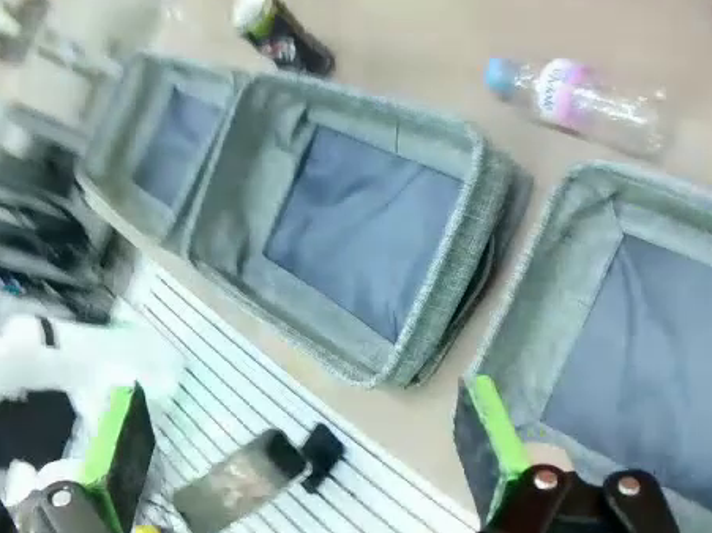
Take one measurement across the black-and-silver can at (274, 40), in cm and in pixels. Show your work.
Physical span ≈ 5.2 cm
Opposite edges: (262, 53), (296, 20)
Span in the image = sqrt((296 - 262)^2 + (53 - 20)^2) = 47 px
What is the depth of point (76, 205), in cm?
239.5
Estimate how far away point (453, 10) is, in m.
0.551
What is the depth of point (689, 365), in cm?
33.5
